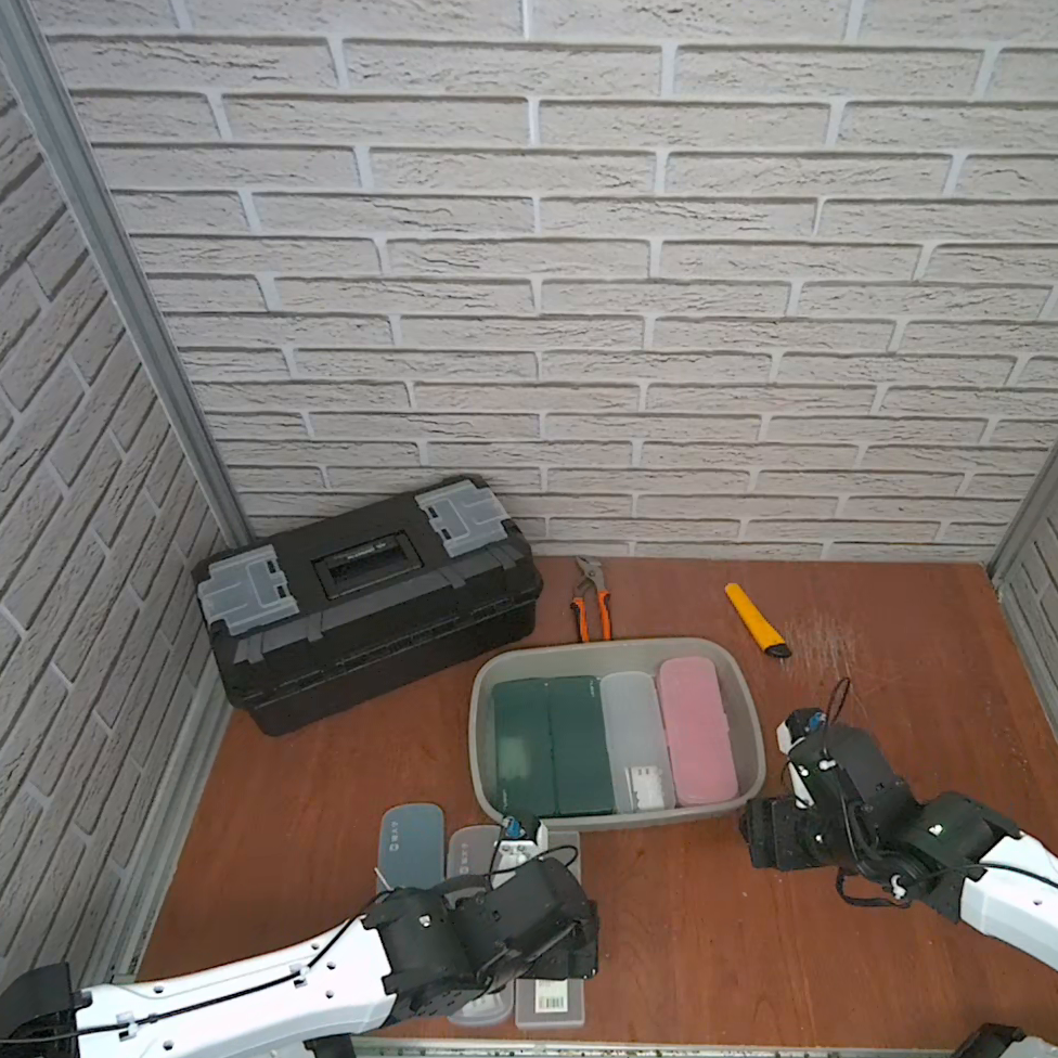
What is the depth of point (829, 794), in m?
0.63
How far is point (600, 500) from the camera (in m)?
1.18
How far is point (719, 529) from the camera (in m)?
1.22
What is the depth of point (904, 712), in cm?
107.2
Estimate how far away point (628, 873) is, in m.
0.92
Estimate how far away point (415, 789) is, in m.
0.98
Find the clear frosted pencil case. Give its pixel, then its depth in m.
(635, 761), 0.999 m
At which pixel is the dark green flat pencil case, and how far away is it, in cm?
(580, 764), 97.9 cm
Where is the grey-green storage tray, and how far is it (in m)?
(560, 732), 1.010 m
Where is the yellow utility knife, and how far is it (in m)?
(764, 634), 1.142 m
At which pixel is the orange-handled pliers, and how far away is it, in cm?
(591, 584), 119.9 cm
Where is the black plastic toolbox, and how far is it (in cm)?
(314, 627), 93.0 cm
